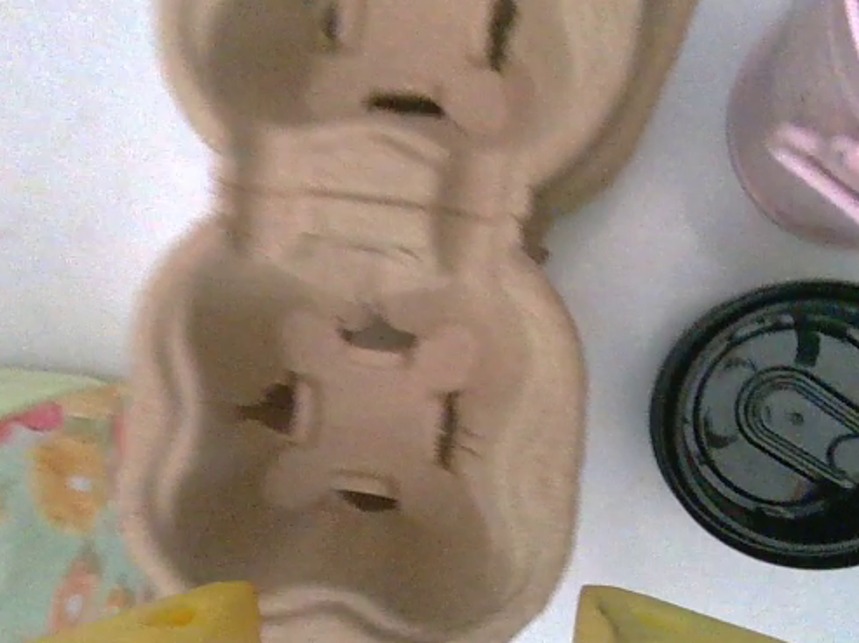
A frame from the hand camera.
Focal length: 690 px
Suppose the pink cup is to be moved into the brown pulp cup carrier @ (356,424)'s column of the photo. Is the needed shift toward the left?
yes
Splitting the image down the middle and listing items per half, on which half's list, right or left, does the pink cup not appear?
left
